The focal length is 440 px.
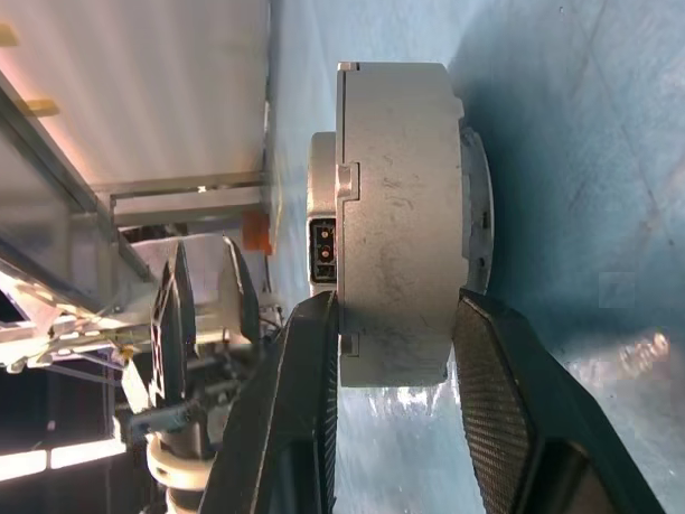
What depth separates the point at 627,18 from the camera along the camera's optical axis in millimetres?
77

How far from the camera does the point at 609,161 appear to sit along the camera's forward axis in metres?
0.084

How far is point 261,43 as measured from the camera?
71.5 cm

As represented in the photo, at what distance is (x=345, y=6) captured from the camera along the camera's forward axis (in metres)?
0.262

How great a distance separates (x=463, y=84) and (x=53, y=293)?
0.867 metres

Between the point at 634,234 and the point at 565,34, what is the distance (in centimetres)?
4.4

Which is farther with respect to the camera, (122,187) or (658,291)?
(122,187)

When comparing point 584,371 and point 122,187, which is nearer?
point 584,371

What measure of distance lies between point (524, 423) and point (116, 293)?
3.572 feet

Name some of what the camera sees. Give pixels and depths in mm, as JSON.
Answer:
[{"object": "puck", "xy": [397, 211], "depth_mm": 91}]

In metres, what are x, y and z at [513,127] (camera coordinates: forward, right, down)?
(0.112, 0.044, -0.033)

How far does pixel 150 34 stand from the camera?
670mm

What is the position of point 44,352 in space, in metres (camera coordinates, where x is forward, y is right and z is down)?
(0.892, -0.605, 0.193)

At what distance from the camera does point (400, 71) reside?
10.6 cm

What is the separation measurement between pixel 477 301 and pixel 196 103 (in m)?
0.853

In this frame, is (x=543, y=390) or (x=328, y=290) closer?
(x=543, y=390)

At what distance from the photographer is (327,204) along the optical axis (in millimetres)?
104

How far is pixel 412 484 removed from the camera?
0.231 m
